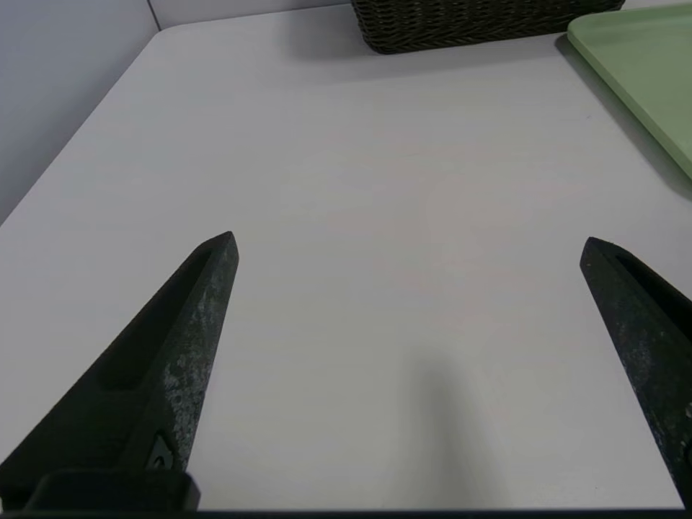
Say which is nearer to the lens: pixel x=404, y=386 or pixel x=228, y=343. pixel x=404, y=386
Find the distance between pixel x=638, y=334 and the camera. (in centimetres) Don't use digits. nine centimetres
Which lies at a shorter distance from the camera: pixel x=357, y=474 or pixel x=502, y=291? pixel x=357, y=474
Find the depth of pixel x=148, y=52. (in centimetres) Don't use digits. fifty-three centimetres
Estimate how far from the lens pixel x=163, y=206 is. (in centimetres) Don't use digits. thirty-one centimetres
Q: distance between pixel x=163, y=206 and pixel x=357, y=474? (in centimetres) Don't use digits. twenty-two centimetres
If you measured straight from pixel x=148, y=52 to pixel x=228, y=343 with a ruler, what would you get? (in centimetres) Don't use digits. forty-four centimetres
